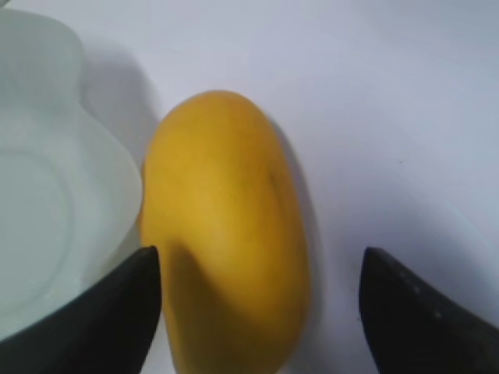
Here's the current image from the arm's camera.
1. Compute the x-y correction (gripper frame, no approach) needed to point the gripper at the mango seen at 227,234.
left 10 mm; up 7 mm
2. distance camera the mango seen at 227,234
129 mm
